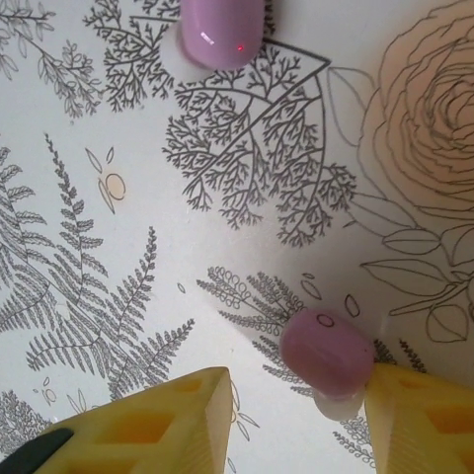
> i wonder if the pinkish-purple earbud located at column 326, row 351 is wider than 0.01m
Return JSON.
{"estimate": true}
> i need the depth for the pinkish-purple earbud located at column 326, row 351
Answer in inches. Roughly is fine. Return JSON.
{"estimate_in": 3}
